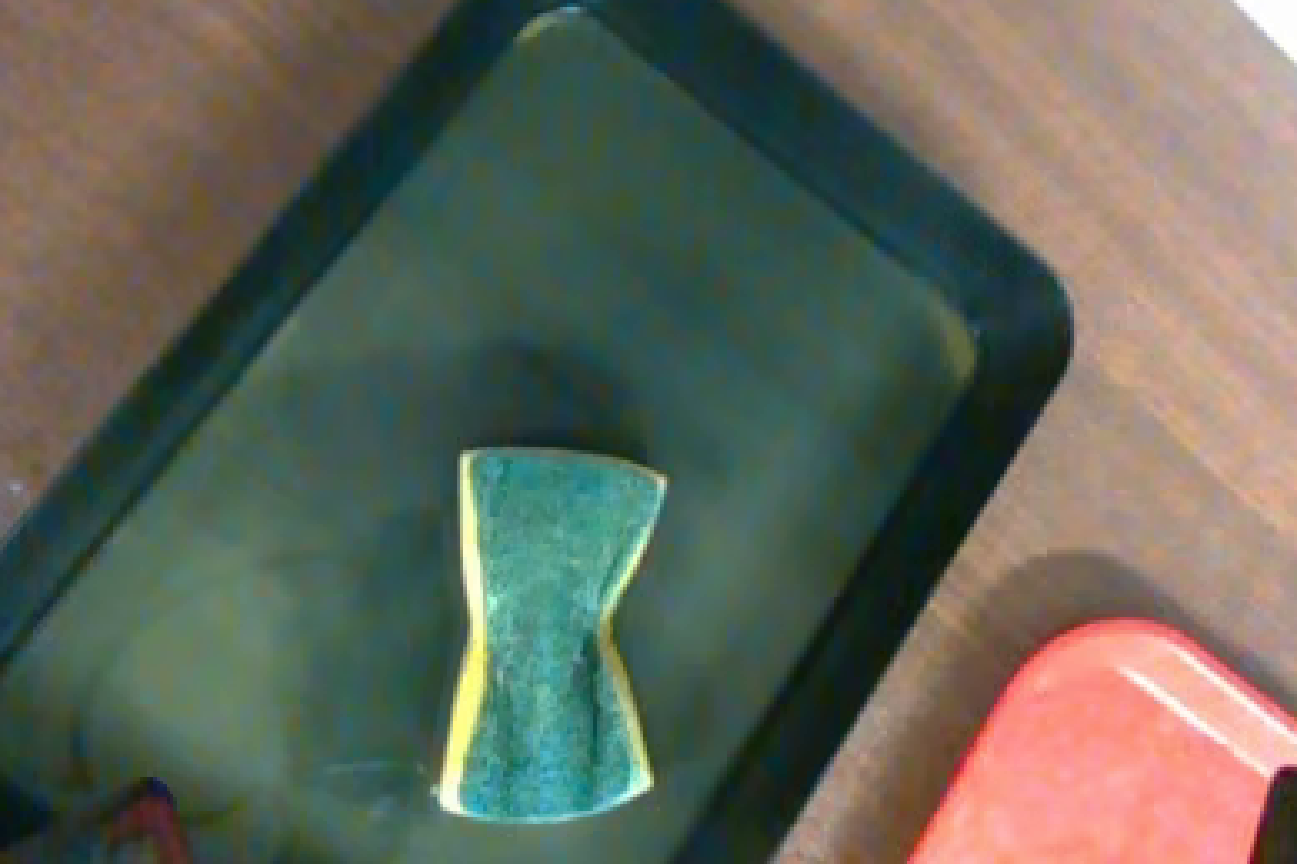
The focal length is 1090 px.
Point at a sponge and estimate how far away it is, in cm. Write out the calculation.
Pixel: (561, 505)
Opposite edges: (542, 821), (568, 452)
Span in the image = √((568 - 542)² + (821 - 452)²) = 370 px
Actual span ≈ 9.2 cm
Distance = focal length · actual span / span in the image = 1090 · 9.2 / 370 = 27.1 cm
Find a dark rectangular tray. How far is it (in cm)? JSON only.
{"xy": [611, 255], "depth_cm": 31.5}
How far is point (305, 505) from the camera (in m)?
0.28
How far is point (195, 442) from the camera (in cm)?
27.9
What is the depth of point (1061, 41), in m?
0.37
